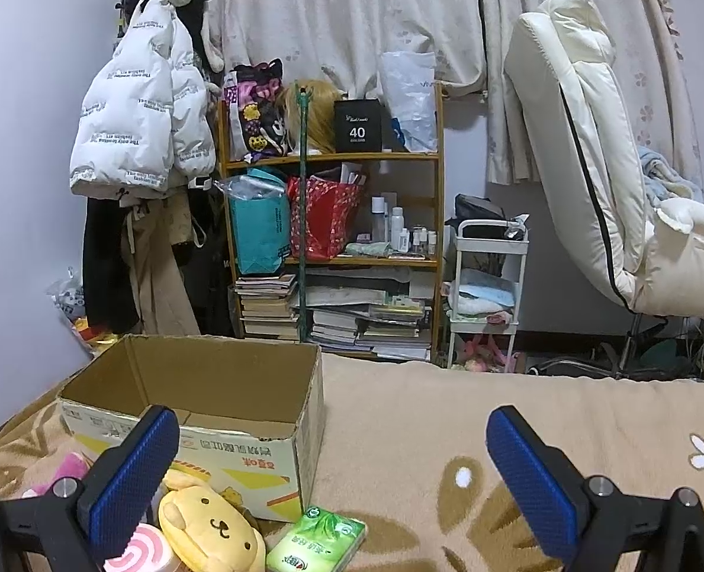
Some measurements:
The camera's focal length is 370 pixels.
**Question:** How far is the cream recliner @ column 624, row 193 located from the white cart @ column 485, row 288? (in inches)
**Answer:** 20.5

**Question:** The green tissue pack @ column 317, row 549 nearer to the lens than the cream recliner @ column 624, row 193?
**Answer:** Yes

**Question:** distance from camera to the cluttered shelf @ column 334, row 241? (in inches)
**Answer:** 44.8

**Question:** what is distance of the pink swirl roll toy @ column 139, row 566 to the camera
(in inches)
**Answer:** 6.8

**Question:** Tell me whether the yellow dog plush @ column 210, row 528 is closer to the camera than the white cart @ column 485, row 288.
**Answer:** Yes

